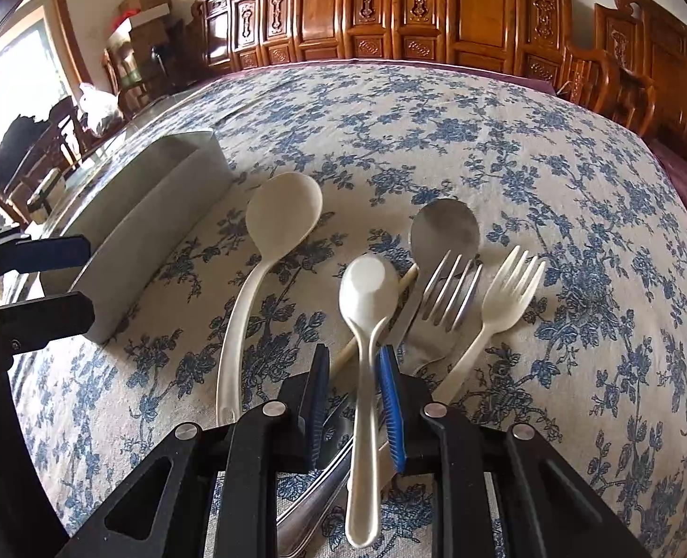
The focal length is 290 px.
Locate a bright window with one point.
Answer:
[12, 74]

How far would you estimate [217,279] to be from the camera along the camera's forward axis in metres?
0.185

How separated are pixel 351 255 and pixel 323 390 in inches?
4.01

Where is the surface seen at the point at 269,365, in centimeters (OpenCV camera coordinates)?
(-3.9, 4.5, 14.4)

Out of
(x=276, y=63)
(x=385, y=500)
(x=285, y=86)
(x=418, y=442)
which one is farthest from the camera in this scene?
(x=276, y=63)

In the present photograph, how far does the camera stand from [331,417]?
0.124m

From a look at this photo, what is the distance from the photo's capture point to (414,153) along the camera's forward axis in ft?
0.786

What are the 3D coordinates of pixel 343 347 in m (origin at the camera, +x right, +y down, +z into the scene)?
(0.000, 0.035, 0.144)

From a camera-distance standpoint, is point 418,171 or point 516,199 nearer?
point 516,199

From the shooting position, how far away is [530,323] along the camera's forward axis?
13.4cm

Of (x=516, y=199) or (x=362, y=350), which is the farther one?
(x=516, y=199)

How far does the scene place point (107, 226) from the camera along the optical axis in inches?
9.11

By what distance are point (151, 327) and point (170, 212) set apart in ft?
0.295

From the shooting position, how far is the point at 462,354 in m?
0.133

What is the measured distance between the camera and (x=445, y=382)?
121 millimetres

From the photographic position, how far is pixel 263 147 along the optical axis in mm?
290

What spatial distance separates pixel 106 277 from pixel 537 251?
0.298 metres

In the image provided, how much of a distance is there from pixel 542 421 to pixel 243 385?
0.504ft
